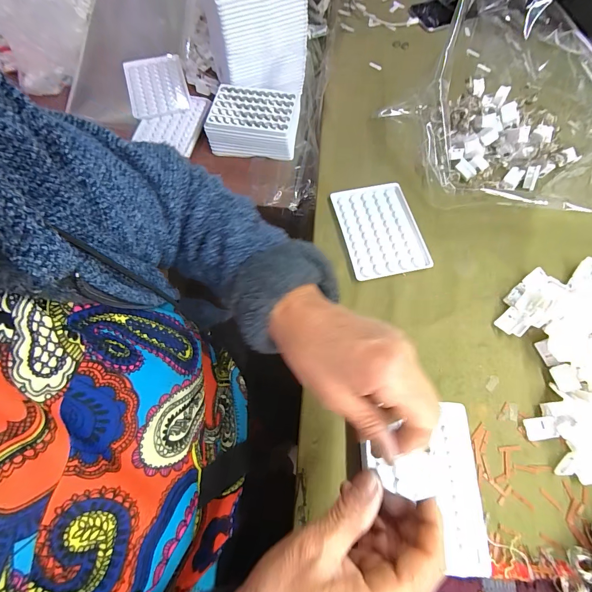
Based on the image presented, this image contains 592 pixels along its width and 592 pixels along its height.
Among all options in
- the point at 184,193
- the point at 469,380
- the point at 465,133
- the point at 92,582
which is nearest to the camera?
the point at 92,582

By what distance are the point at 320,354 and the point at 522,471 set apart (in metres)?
0.26

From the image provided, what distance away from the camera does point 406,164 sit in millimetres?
464

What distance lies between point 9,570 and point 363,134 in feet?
1.83

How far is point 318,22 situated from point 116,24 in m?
0.40

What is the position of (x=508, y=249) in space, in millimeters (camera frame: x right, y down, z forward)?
(260, -57, 402)

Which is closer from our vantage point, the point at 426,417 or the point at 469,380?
the point at 426,417

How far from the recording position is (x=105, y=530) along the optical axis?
8.08 inches

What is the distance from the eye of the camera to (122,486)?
21.2cm

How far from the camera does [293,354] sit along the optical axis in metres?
0.22

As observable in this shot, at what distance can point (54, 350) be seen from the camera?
0.19 metres

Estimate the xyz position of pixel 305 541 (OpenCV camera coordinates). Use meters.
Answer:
(0.006, 0.140, 0.186)

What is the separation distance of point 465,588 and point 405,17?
79.5cm

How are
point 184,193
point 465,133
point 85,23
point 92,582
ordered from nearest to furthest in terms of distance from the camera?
point 92,582
point 184,193
point 465,133
point 85,23

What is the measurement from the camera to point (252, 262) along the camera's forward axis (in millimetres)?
245

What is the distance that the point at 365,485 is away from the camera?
0.616 feet

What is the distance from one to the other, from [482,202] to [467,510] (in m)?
0.34

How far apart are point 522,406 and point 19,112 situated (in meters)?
0.47

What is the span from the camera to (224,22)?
43.8cm

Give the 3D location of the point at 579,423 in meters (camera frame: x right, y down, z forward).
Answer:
(0.272, 0.122, 0.315)

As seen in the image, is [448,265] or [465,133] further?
[465,133]

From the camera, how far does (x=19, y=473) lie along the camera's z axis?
171mm

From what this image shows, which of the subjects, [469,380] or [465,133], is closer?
[469,380]
